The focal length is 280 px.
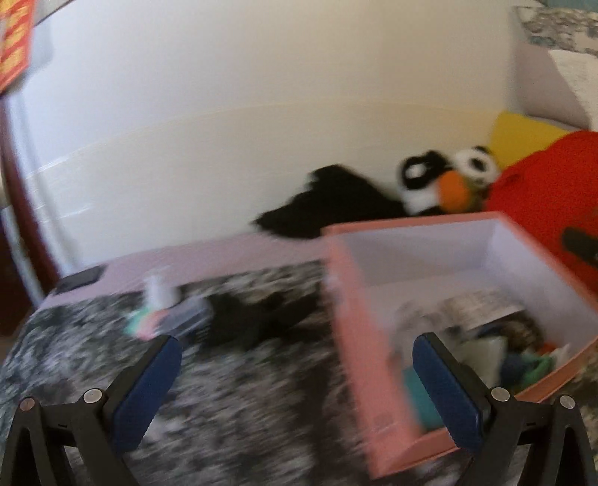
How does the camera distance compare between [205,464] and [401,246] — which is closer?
[205,464]

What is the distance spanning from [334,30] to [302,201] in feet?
1.466

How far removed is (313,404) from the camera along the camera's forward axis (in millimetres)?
294

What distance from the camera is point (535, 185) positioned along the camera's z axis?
14.99 inches

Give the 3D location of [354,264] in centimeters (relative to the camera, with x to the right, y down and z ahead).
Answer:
(8.6, 2.0, 42.7)

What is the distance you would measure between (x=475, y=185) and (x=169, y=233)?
0.796 meters

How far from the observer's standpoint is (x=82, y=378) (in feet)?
1.016

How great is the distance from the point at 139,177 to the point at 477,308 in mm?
811

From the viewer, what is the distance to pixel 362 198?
0.675 metres

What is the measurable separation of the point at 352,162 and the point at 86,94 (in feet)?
2.486

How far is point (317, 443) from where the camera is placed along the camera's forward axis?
0.249 metres

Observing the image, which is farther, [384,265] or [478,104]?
[478,104]

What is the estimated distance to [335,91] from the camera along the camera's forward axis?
0.596 meters

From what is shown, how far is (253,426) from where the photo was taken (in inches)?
10.66

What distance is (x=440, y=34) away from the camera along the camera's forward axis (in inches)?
20.24

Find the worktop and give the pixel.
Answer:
(243, 392)

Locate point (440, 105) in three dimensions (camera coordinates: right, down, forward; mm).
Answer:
(393, -404, 627)

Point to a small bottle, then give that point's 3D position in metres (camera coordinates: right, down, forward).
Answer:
(159, 291), at (-0.232, 0.066, 0.421)

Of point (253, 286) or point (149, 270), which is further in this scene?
point (149, 270)
